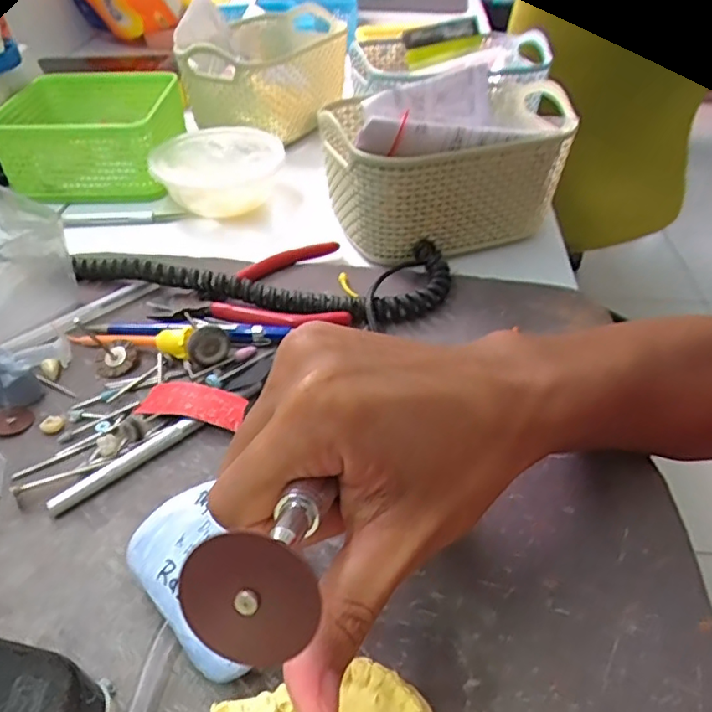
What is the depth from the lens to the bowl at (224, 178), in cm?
48.3
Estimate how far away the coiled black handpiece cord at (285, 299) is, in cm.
38.1
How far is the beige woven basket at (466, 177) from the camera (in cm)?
43.8
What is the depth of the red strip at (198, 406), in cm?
30.8
